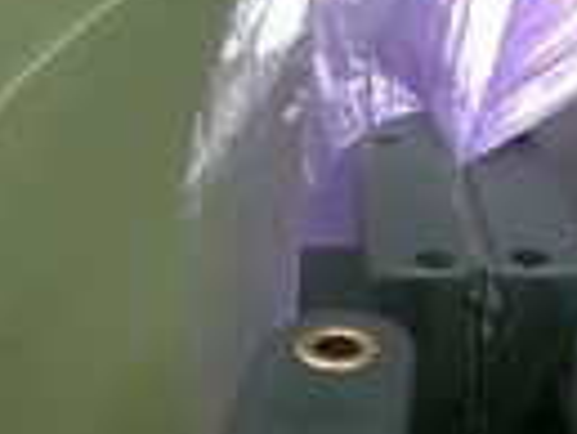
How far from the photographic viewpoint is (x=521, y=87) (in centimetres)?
10.2

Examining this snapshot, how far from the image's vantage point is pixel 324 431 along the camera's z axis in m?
0.064

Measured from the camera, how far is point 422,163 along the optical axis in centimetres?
9.8

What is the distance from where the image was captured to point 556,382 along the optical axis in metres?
0.080

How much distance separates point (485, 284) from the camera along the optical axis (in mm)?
80

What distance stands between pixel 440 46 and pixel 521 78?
1.1cm

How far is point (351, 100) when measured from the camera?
109 mm

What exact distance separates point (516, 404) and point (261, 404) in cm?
2.7

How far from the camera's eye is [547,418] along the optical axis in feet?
0.272

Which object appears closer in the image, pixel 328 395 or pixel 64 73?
pixel 328 395

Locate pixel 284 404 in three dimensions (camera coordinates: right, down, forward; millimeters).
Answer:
(0, 13, 67)

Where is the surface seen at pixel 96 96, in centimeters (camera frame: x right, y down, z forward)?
(-4.1, -2.6, 21.2)

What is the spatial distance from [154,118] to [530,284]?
0.495 ft

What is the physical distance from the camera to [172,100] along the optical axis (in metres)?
0.220

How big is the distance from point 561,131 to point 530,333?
1.21 inches

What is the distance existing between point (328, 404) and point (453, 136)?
44mm

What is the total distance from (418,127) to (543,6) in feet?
0.069

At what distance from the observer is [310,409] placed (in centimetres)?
6.6

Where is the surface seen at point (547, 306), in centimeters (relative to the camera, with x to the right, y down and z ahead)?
(2.2, 0.7, 8.0)
